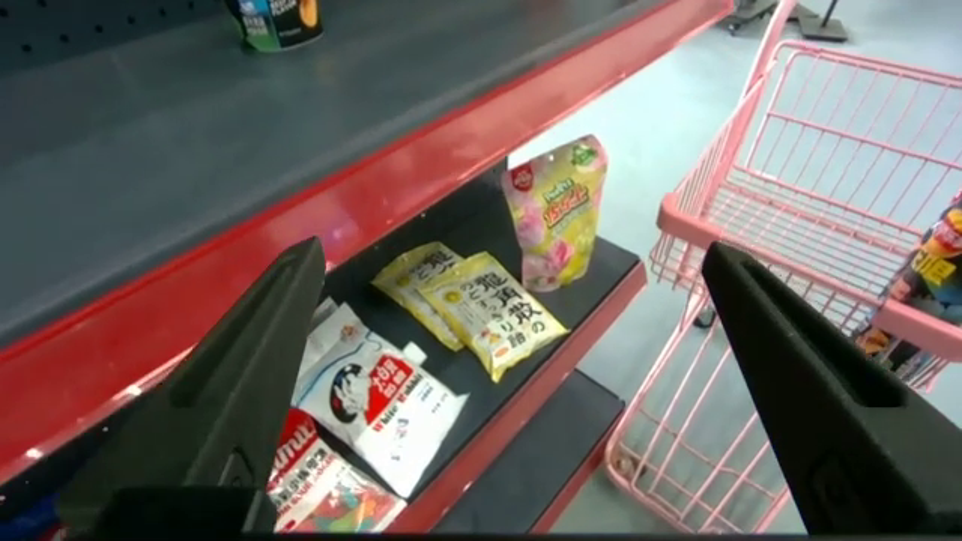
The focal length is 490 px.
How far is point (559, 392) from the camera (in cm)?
102.1
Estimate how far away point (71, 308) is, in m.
0.188
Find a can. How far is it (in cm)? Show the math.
Location: (278, 23)
Opposite edges: (239, 26), (322, 26)
Apparent span = 322 - 239 = 83 px
Real span ≈ 5.7 cm
Distance = focal length · real span / apparent span = 490 · 5.7 / 83 = 33.7 cm
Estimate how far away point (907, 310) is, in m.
0.423
